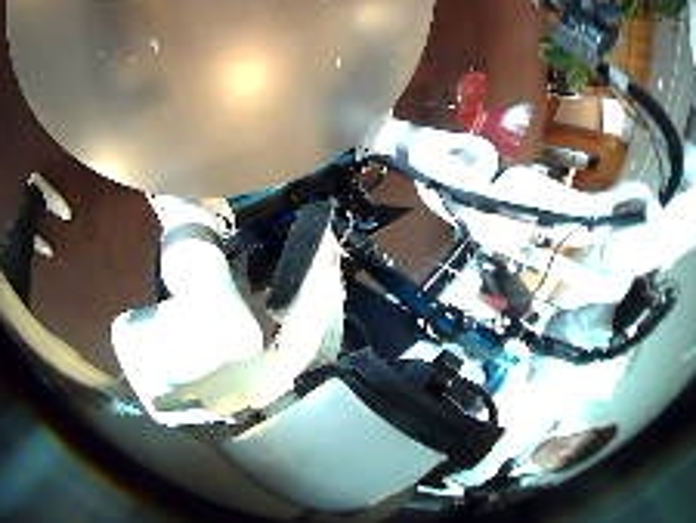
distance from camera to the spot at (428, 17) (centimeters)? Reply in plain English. The spot at (428, 17) has a depth from the camera of 30.7cm.
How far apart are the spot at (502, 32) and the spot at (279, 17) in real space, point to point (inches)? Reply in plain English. In the real scene, the spot at (502, 32) and the spot at (279, 17) are separated by 122.5in, point to point.
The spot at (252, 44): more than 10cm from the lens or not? yes
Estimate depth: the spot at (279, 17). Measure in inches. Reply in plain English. From where the picture was taken, the spot at (279, 17) is about 7.9in away.
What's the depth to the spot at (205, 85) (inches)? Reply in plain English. In this image, the depth of the spot at (205, 85) is roughly 9.2in.
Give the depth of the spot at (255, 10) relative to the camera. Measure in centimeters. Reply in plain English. The range from the camera to the spot at (255, 10) is 18.1cm.
